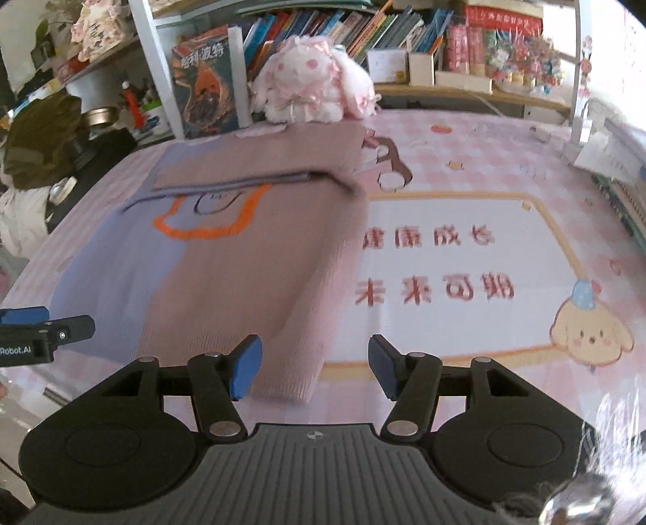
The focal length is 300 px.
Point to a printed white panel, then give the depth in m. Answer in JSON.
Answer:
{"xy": [451, 263], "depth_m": 0.241}

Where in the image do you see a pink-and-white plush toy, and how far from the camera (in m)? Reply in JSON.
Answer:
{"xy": [311, 89], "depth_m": 0.463}

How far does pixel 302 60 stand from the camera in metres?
0.43

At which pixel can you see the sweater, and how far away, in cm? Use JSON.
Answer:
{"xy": [226, 275], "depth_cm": 26.4}

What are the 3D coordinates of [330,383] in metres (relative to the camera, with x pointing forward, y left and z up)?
(0.189, -0.012, -0.075)

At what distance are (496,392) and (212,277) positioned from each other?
24.3 cm

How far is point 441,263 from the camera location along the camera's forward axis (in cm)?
24.2

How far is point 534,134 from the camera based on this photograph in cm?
39.5

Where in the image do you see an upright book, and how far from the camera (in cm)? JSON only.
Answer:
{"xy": [206, 85], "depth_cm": 51.4}

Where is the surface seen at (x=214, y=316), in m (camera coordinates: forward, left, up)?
(0.231, 0.078, -0.038)

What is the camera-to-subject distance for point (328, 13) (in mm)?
460

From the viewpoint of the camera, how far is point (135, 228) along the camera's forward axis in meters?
0.35

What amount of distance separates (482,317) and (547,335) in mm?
59

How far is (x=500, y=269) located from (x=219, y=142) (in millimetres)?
478

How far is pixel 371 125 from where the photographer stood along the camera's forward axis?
47.9 cm

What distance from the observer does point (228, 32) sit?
0.43 metres

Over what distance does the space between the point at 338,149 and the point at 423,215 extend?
0.549 ft

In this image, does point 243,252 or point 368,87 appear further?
point 368,87

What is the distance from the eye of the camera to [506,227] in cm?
25.8

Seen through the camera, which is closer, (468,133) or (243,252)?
(243,252)
